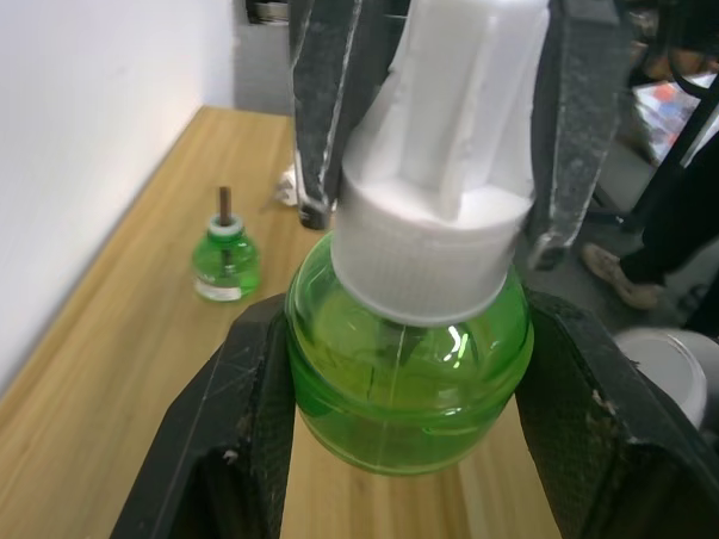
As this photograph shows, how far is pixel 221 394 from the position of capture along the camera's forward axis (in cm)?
6.4

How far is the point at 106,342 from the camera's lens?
274 mm

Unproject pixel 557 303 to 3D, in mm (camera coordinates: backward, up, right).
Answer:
(-78, -6, 33)

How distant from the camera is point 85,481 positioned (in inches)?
8.50

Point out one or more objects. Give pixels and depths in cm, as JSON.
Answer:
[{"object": "green liquid bottle", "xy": [411, 378], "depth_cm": 6.8}]

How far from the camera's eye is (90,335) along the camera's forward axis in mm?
277

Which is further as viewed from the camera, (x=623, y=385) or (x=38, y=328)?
(x=38, y=328)

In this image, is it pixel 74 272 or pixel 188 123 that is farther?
pixel 188 123

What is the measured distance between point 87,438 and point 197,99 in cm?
41.9

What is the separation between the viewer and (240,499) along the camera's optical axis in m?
0.061

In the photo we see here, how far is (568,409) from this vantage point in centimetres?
6.8

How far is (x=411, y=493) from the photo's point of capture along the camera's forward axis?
0.229m

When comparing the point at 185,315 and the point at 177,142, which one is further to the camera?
the point at 177,142

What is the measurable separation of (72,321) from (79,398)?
0.195 ft

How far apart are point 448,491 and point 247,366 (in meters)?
0.202

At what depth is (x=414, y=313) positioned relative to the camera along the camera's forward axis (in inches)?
2.48

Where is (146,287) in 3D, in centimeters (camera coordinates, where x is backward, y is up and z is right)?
(-31.2, -1.2, -14.2)

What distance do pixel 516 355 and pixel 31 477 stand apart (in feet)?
0.784
